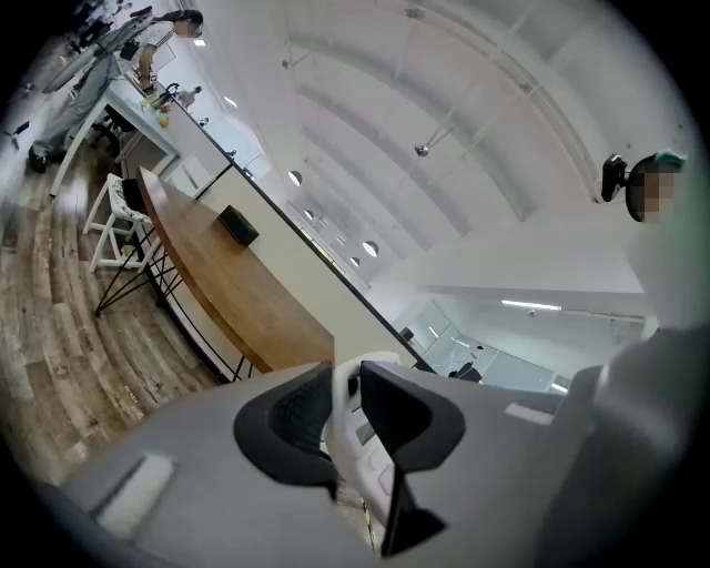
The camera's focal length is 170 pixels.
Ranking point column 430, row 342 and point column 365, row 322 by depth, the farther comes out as point column 430, row 342.
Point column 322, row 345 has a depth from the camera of 0.67 m.
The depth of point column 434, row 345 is 3.85 m.
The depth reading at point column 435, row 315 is 3.91 m.
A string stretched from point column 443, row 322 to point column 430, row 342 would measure 0.60 m.
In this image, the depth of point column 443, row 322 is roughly 3.92 m.
